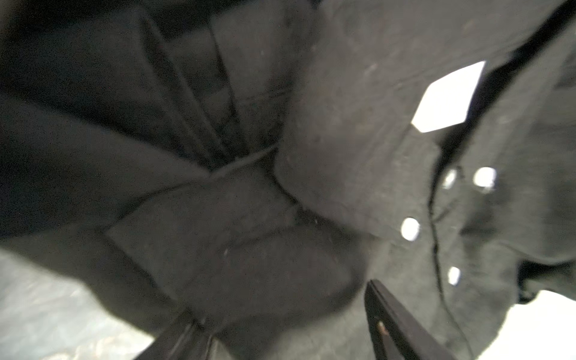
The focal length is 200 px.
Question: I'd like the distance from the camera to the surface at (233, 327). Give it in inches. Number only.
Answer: 2.9

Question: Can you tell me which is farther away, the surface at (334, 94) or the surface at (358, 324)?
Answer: surface at (358, 324)

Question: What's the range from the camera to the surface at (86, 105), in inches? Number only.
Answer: 2.6

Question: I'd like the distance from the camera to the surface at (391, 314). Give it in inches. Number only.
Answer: 2.8

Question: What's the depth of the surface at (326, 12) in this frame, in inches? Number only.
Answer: 2.5

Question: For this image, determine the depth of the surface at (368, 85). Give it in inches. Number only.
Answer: 2.9

